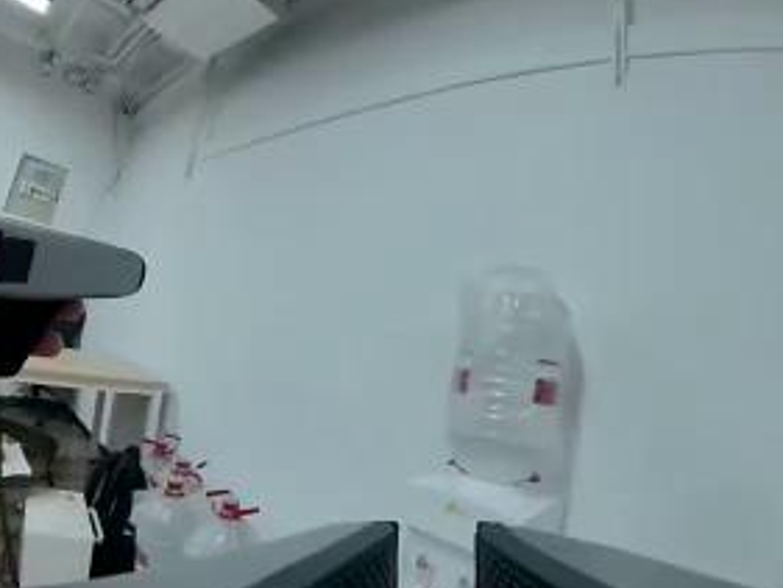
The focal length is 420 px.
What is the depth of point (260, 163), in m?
1.960
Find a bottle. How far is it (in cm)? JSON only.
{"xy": [505, 405], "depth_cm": 85.8}
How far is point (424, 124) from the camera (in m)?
1.431
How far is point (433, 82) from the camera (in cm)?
145.4
